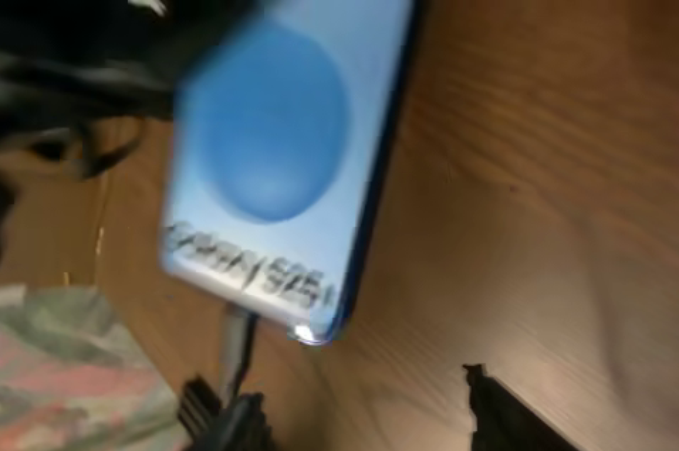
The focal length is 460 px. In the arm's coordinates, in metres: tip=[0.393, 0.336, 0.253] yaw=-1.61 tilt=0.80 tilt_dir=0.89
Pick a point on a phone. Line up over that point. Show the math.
Phone: at (287, 104)
Where the gripper would land: (610, 314)
Error right in the image ≈ -0.033 m
Error up in the image ≈ 0.076 m
Image right, in the arm's axes = (cos(yaw), sin(yaw)) = (cos(-1.61), sin(-1.61)) = (-0.039, -0.999)
Image up, in the arm's axes = (-sin(yaw), cos(yaw)) = (0.999, -0.039)
Move = error right · image right + error up · image up = -0.033 · (-0.039, -0.999) + 0.076 · (0.999, -0.039) = (0.077, 0.030) m
Target = tip + move = (0.393, 0.336) + (0.077, 0.030) = (0.470, 0.366) m
Length of the move = √(0.077² + 0.030²) = 0.083 m
Lined up before the move (within 0.02 m)? 0.083 ≥ 0.02, so no
